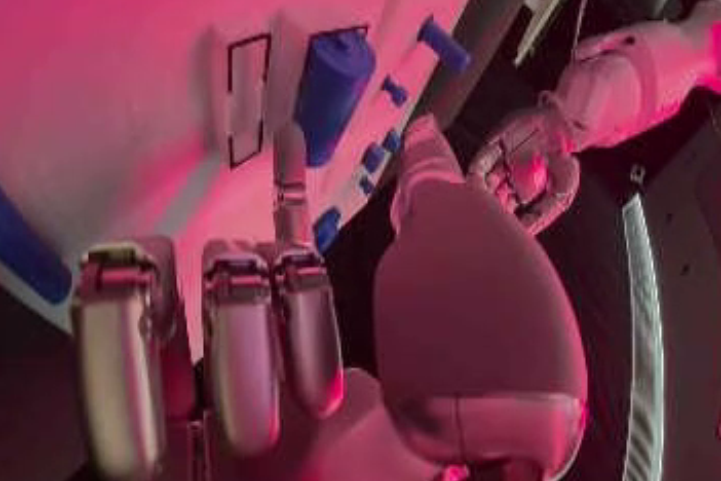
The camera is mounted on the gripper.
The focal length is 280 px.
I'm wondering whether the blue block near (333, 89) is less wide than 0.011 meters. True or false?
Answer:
False
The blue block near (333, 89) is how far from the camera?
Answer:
11.4 centimeters
